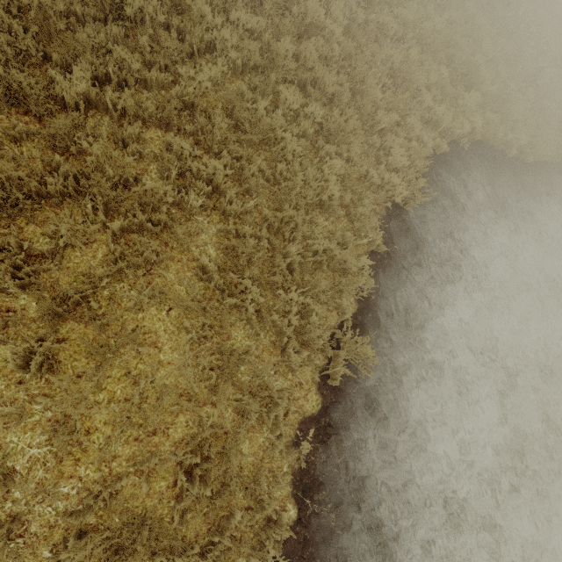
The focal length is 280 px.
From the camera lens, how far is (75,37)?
11.9ft

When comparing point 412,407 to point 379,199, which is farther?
point 379,199

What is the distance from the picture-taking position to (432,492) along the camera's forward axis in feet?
16.5

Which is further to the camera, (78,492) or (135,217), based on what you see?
(135,217)

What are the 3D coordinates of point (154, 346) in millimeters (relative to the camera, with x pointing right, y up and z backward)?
(-1602, -832, -3572)

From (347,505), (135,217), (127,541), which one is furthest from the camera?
(347,505)

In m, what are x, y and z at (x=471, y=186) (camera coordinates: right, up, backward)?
(5.84, 2.88, -8.59)

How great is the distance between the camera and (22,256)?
3.07 m

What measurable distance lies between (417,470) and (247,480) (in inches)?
133

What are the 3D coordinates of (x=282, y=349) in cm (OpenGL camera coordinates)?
(2, -103, -427)

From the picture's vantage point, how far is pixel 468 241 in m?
7.73

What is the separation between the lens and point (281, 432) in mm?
3863

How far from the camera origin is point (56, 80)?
372 centimetres

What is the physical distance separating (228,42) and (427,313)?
21.5 feet

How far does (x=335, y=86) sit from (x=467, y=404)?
737 centimetres

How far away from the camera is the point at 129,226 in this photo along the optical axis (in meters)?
3.70

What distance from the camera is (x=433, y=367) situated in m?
5.85

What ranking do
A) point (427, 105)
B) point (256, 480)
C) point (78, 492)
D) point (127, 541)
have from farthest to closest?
point (427, 105) → point (256, 480) → point (78, 492) → point (127, 541)

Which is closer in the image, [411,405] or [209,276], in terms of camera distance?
[209,276]

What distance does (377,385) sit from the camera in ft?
16.5

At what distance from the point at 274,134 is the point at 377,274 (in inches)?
129

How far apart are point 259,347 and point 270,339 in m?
0.25

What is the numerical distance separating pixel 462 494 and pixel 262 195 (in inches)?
262
